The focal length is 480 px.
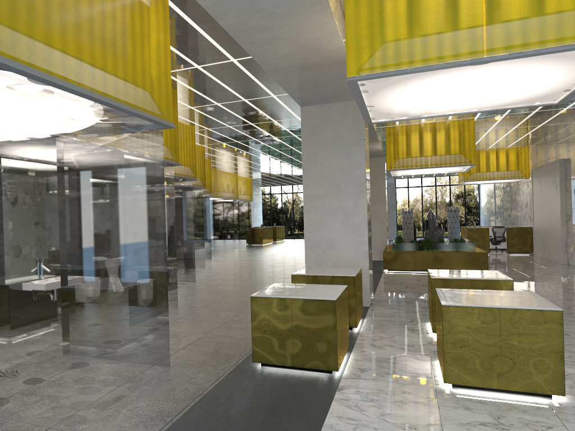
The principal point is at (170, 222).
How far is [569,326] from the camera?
9648 millimetres

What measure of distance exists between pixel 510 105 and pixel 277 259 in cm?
1948

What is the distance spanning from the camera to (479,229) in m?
27.0

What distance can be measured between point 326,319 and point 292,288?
44.6 inches

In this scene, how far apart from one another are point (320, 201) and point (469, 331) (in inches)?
273

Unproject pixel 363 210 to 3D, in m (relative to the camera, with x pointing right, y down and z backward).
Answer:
(4.97, -0.33, -12.41)

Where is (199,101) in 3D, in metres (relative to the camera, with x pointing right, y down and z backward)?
(0.87, -3.62, -14.35)

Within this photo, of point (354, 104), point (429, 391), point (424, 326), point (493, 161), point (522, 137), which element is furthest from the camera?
point (493, 161)

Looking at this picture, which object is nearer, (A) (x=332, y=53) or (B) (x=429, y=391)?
(B) (x=429, y=391)

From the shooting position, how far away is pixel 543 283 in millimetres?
15449

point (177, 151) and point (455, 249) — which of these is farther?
point (455, 249)

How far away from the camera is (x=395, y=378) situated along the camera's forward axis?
22.6 feet

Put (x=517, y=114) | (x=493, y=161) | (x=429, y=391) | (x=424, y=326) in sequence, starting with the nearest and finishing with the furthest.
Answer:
1. (x=429, y=391)
2. (x=424, y=326)
3. (x=517, y=114)
4. (x=493, y=161)

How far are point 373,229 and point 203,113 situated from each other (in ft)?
44.7

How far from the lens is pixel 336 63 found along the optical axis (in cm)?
940

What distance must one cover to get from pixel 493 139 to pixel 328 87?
17184 millimetres

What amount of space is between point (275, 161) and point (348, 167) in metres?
17.7

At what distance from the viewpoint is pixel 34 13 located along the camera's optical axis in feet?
16.0

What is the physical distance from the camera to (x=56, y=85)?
17.0 feet

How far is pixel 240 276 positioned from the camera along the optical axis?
1966 centimetres

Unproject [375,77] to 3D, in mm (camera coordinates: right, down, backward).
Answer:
(2642, -1867, -6164)

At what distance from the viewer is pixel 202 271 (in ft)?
72.1

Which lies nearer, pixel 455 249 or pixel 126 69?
pixel 126 69
